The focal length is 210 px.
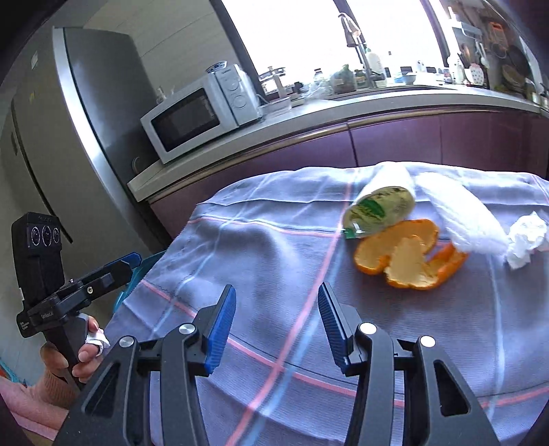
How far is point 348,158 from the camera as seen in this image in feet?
1.870

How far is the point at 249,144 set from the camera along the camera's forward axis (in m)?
0.553

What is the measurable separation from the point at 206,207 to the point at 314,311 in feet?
0.980

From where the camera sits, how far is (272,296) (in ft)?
0.636

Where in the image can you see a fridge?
(68, 137)

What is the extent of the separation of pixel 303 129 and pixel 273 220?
0.378 m

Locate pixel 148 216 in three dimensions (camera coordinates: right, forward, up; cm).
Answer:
(-49.8, 71.9, 8.6)

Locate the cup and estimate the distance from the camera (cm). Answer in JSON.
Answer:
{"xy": [381, 206], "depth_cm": 17.9}

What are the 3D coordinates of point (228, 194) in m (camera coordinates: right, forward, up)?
(-0.094, 0.410, 0.087)

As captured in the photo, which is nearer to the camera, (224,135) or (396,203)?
(396,203)

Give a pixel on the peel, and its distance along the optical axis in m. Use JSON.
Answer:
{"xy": [408, 257], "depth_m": 0.148}

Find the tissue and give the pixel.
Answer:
[526, 238]

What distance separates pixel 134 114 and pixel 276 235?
97.3 centimetres

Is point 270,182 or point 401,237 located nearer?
point 401,237

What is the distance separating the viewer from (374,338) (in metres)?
0.068

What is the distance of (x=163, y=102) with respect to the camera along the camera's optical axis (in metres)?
0.613

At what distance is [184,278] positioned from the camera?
25.7 centimetres

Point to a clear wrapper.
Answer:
(463,212)

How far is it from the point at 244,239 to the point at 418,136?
632 millimetres

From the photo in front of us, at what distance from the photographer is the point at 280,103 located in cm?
69.4

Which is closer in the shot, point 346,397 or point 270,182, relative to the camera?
point 346,397

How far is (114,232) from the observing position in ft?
2.077
